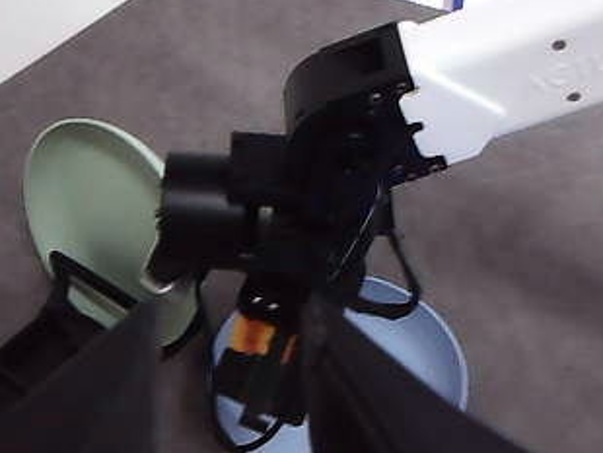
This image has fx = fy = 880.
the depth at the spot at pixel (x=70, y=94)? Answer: about 40 in
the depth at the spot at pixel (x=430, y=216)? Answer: about 33 in
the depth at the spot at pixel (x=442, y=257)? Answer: about 32 in
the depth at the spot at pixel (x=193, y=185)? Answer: about 20 in
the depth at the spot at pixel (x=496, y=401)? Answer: about 28 in
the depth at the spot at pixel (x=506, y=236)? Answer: about 33 in
